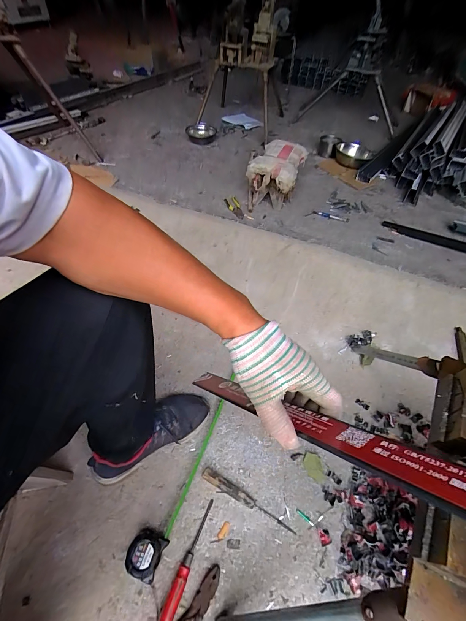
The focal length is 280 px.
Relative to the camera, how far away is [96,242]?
0.875 feet

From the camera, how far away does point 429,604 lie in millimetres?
309

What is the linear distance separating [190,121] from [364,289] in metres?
2.026

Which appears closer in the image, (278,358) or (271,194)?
(278,358)

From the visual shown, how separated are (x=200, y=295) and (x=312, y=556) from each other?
620 mm

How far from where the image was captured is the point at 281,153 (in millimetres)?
1360

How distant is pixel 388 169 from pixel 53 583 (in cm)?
210.7

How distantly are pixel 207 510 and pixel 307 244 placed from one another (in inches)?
38.15

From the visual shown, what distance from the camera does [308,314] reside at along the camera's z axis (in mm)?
947

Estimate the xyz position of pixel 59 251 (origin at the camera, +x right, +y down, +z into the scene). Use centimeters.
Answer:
(-16.5, -5.7, 27.0)

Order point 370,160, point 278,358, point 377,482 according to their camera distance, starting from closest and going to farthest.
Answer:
point 278,358
point 377,482
point 370,160

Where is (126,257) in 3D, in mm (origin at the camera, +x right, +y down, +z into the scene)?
(-102, -51, 274)

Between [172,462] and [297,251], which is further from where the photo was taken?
[297,251]

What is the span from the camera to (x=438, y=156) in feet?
4.786

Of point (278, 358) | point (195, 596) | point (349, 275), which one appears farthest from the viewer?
point (349, 275)

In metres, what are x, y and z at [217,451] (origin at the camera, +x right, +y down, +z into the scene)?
(-0.038, 0.340, 0.686)

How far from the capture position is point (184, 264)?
0.943ft

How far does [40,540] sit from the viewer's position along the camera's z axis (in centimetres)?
57.2

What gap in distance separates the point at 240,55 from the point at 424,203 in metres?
1.753

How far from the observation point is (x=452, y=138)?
60.93 inches

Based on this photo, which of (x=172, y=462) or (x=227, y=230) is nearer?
(x=172, y=462)

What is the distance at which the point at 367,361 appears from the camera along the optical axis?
835mm

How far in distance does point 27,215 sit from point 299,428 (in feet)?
1.029
